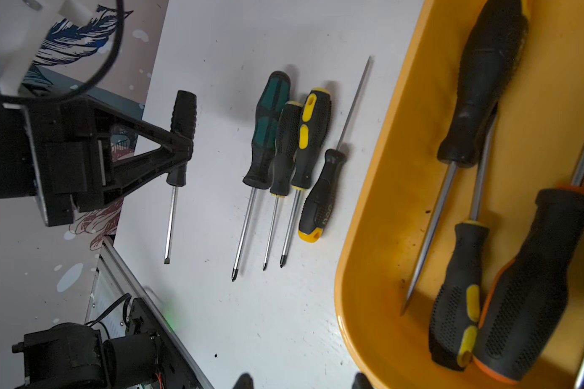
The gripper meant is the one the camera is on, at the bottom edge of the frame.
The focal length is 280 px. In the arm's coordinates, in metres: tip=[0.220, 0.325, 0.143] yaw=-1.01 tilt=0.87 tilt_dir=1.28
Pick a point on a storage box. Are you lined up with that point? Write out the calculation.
Storage box: pixel (369, 325)
Spot straight below the gripper: (405, 334)
Error right in the picture: about -0.016 m
Error up in the picture: about 0.005 m
Picture right, in the arm's axes = (cos(yaw), sin(yaw)) = (cos(-1.01), sin(-1.01)) = (0.532, -0.847)
Picture up, in the arm's axes = (-sin(yaw), cos(yaw)) = (0.847, 0.532)
Move = error right * picture right + error up * picture up = -0.016 * (0.532, -0.847) + 0.005 * (0.847, 0.532) = (-0.004, 0.016) m
New position = tip + move = (0.220, 0.325) + (-0.004, 0.016) = (0.216, 0.341) m
Length of the move = sqrt((-0.004)^2 + 0.016^2) = 0.016 m
Lined up (within 0.02 m)? 0.016 < 0.02, so yes
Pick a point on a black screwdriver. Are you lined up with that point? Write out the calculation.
Black screwdriver: pixel (185, 111)
Spot straight below the gripper: (405, 334)
Error right in the picture: about -0.131 m
Error up in the picture: about 0.149 m
Picture right, in the arm's axes = (cos(yaw), sin(yaw)) = (cos(-1.01), sin(-1.01)) = (0.532, -0.847)
Picture up, in the arm's axes = (-sin(yaw), cos(yaw)) = (0.847, 0.532)
Move = error right * picture right + error up * picture up = -0.131 * (0.532, -0.847) + 0.149 * (0.847, 0.532) = (0.057, 0.190) m
New position = tip + move = (0.220, 0.325) + (0.057, 0.190) = (0.277, 0.515) m
Length of the move = sqrt(0.057^2 + 0.190^2) = 0.198 m
Lined up (within 0.02 m)? 0.198 >= 0.02, so no
